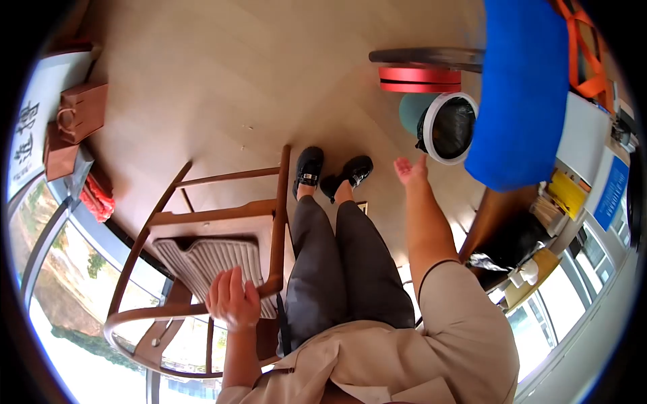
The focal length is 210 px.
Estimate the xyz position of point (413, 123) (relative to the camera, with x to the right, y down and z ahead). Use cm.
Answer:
(41.0, -36.4, 88.7)

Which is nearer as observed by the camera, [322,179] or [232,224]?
[232,224]

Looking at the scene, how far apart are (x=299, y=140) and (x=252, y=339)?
2.688ft

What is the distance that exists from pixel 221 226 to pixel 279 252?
201 mm

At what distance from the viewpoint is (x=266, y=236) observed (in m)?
0.558

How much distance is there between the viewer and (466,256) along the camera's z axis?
0.989 feet

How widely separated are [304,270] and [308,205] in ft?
1.028

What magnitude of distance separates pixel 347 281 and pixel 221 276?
0.391 m

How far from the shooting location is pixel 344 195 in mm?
933

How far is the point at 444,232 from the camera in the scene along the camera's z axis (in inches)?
12.91

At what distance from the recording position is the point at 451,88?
0.542 m

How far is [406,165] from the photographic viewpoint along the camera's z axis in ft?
2.020

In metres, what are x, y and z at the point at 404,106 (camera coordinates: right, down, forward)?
(0.354, -0.429, 0.842)

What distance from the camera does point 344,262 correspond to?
25.70 inches

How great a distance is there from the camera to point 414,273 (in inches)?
12.33

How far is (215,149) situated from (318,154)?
0.478m

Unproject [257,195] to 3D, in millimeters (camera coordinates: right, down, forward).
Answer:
(-364, -20, 1043)

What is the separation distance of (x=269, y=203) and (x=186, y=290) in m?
0.546

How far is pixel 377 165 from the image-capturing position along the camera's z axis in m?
1.132
